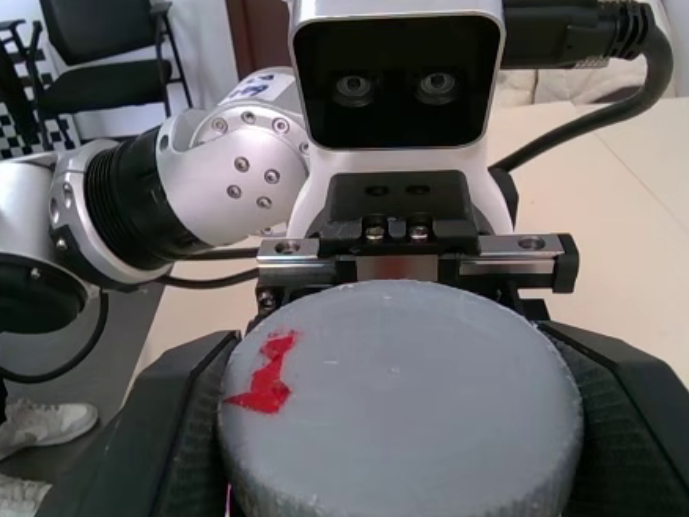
Question: which is nearer, the spot at pixel <354, 359> or the spot at pixel <486, 33>
Tell me briefly.
Answer: The nearer one is the spot at pixel <354, 359>.

Question: Which is nearest the camera out of the spot at pixel <375, 58> and the lid at <397, 418>? Tell me briefly.
Answer: It's the lid at <397, 418>.

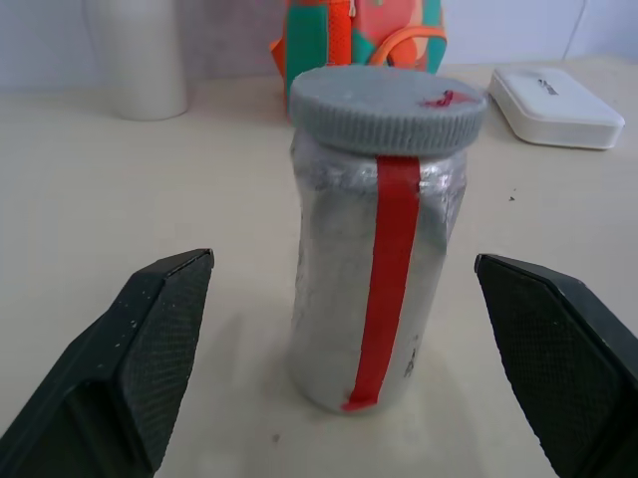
Question: which is nearer, the grey lid at <387, 108> or the spot at pixel <302, 238>
Tell me briefly.
Answer: The nearer one is the grey lid at <387, 108>.

Question: Which is nearest the camera out of the spot at pixel <440, 407> and the spot at pixel <49, 377>? Tell me briefly.
Answer: It's the spot at pixel <49, 377>.

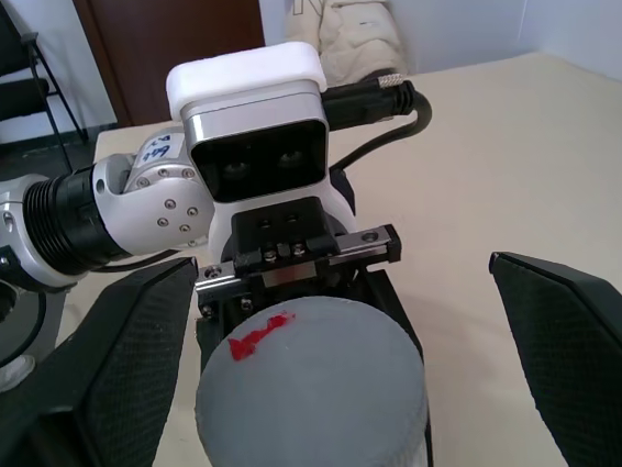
Question: which is nearer, the spot at pixel <308, 447> or the spot at pixel <361, 287>
Tell me briefly.
Answer: The nearer one is the spot at pixel <308, 447>.

Question: Which is nearest the camera out of the spot at pixel <226, 57> and the lid at <308, 391>? Tell me briefly.
Answer: It's the lid at <308, 391>.

